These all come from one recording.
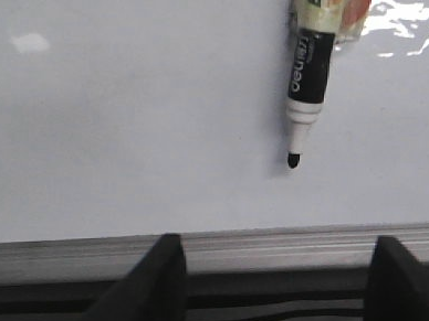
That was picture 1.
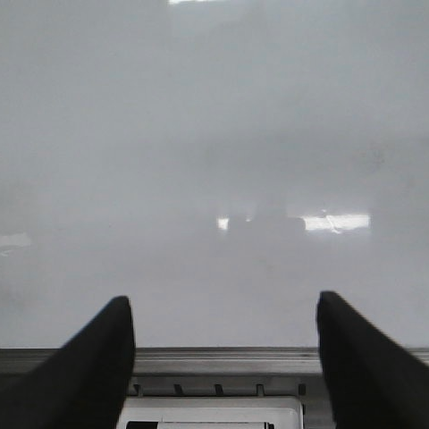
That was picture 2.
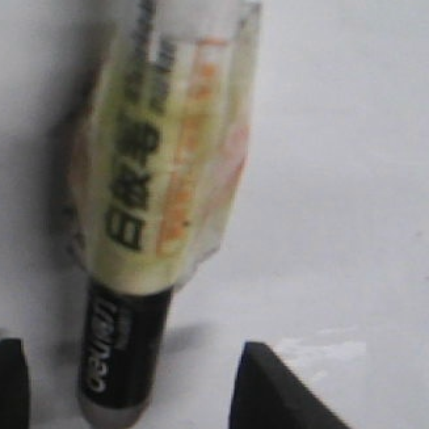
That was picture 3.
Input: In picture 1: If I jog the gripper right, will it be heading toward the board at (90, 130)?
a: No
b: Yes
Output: a
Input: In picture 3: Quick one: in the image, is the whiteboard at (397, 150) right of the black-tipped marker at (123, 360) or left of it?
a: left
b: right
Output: b
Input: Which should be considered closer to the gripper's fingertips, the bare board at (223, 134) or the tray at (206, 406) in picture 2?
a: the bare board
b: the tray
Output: a
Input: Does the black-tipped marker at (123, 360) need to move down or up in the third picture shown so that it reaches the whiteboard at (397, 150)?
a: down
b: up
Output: b
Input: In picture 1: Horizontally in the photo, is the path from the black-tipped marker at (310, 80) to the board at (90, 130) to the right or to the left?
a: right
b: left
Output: b
